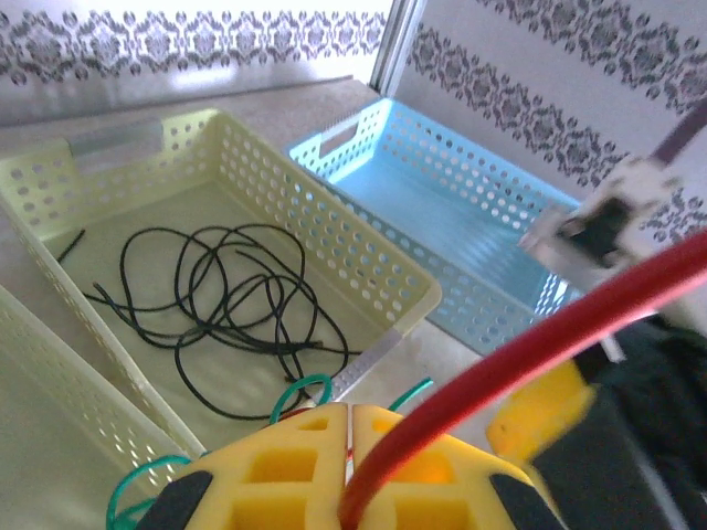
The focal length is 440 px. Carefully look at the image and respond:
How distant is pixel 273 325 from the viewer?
0.371 m

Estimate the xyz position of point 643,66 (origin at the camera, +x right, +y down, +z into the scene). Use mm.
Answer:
(351, -238, 507)

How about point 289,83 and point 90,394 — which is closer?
point 90,394

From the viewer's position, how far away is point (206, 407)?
31.0 cm

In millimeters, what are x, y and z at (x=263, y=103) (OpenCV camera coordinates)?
(-117, -235, 615)

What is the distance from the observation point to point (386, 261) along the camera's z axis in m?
0.363

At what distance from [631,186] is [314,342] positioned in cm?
25.9

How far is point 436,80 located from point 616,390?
26.69 inches

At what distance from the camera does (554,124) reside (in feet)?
1.993

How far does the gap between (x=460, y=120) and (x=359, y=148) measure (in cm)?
26.6

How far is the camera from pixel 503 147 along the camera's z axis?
2.216 ft

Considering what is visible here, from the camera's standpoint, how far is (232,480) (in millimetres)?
63

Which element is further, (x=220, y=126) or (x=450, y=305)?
(x=220, y=126)

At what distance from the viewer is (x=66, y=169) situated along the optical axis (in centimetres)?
34.6

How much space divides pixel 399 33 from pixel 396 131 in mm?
273

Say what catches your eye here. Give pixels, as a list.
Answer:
- red cable [531, 366]
- black cable [222, 288]

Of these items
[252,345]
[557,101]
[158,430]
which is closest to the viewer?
[158,430]

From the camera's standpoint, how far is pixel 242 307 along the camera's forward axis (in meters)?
0.375
